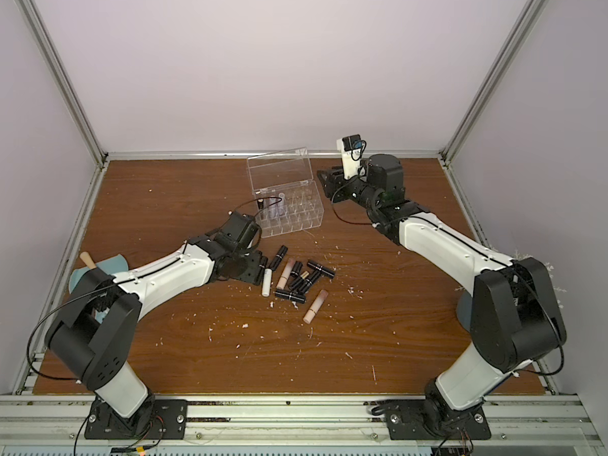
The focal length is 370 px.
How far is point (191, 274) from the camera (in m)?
0.589
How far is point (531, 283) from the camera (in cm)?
46.8
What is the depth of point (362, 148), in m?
0.769
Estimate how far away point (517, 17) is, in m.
0.913
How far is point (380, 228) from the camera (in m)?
0.685
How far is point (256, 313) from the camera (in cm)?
89.3
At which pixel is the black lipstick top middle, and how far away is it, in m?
(282, 251), 0.987 m
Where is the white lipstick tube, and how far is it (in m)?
(266, 283), 0.931 m
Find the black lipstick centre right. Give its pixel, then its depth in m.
(302, 289), 0.917 m
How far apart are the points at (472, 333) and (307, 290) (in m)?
0.447
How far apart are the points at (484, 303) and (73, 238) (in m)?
1.044
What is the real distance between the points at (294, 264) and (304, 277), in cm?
4.4
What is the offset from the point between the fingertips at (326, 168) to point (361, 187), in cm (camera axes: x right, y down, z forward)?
4.8, 4.5, -13.0
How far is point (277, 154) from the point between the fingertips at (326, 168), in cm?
18.1
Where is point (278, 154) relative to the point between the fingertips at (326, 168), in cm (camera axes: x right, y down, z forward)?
-10.5, -4.9, 14.1
